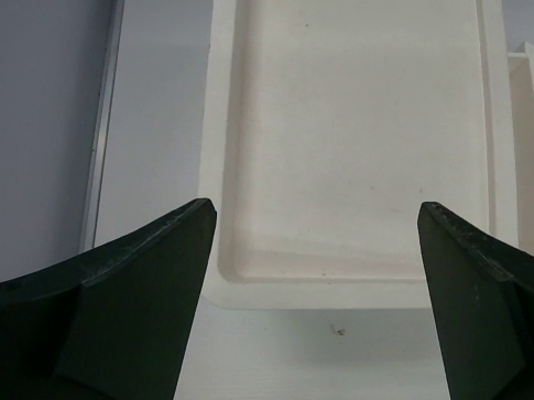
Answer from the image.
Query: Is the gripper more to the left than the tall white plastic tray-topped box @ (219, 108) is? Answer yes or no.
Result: no
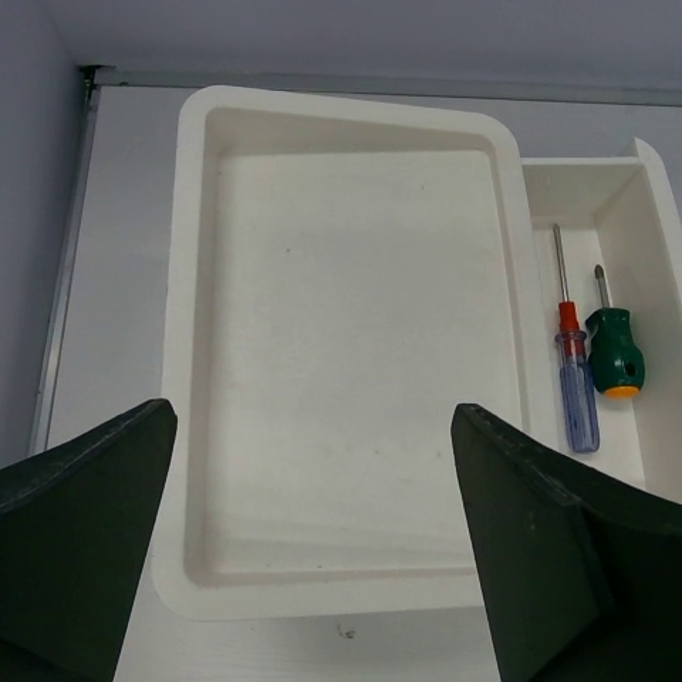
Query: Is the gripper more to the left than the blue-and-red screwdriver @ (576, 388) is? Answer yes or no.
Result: yes
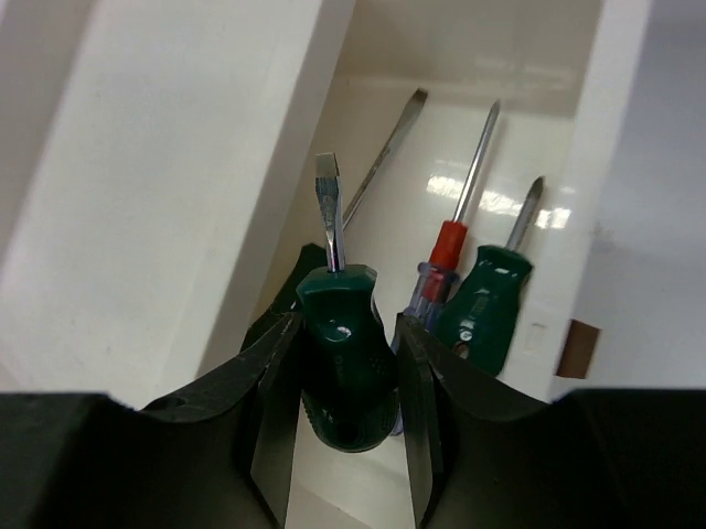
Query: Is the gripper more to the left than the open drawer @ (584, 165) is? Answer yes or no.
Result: yes
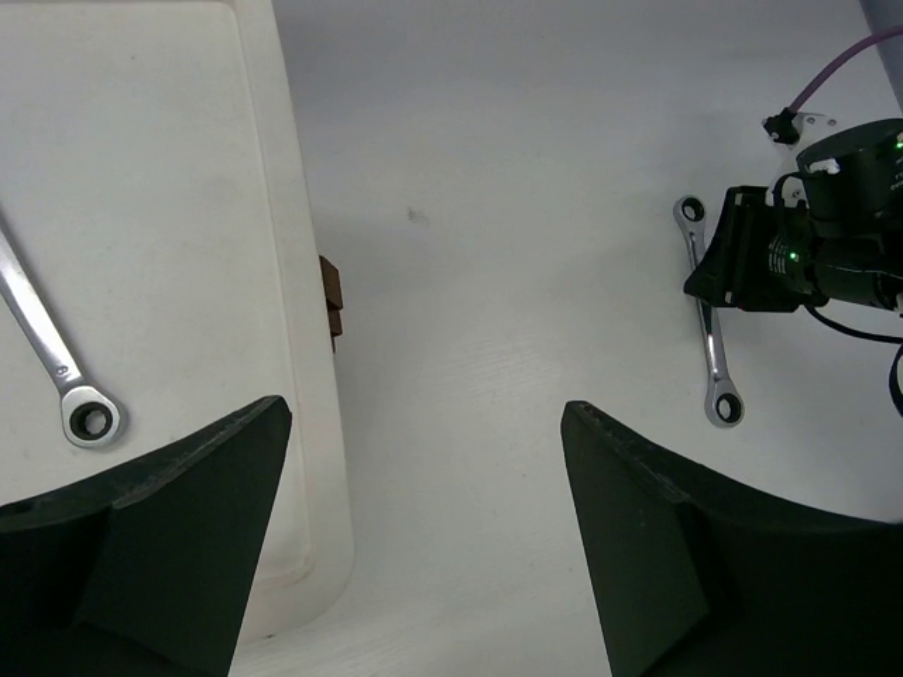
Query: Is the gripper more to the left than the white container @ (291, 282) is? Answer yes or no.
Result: no
